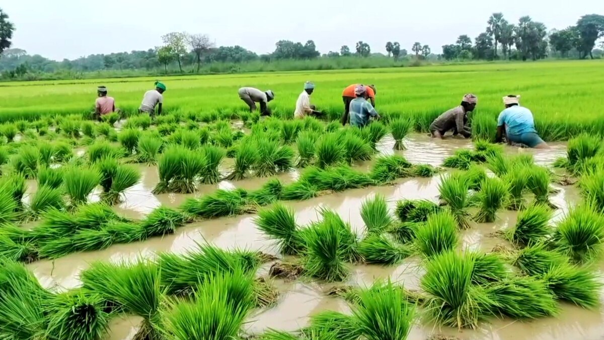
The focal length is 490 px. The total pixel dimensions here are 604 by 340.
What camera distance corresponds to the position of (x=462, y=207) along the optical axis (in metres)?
3.52

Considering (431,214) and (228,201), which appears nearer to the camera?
(431,214)

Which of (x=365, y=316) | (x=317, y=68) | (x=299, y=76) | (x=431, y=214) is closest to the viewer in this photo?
(x=365, y=316)

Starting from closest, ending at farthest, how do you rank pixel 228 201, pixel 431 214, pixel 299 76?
pixel 431 214 → pixel 228 201 → pixel 299 76

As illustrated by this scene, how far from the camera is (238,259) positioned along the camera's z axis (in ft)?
8.32

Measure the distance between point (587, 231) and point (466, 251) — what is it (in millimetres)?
938

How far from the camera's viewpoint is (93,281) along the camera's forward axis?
89.0 inches

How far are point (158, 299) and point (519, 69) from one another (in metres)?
30.1

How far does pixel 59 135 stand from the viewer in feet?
28.1

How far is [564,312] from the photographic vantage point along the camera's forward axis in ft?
7.26

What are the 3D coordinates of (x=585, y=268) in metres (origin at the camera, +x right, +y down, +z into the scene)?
(1.50, 0.52, 2.59)

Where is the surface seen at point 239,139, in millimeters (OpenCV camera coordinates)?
(-895, -442, 7039)

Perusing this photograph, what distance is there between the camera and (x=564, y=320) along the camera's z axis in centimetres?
215

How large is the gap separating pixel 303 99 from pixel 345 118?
0.91m

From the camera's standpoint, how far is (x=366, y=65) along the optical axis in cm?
4584

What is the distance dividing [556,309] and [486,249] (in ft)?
2.63

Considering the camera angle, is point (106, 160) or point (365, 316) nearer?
point (365, 316)

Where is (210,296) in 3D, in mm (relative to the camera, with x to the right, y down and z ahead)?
(-347, 480, 1856)

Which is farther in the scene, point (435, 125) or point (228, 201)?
point (435, 125)

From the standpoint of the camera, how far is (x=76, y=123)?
29.5ft

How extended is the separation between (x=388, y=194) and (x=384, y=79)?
1810 centimetres

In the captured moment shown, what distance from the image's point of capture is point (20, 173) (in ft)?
16.0

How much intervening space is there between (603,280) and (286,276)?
5.43 ft
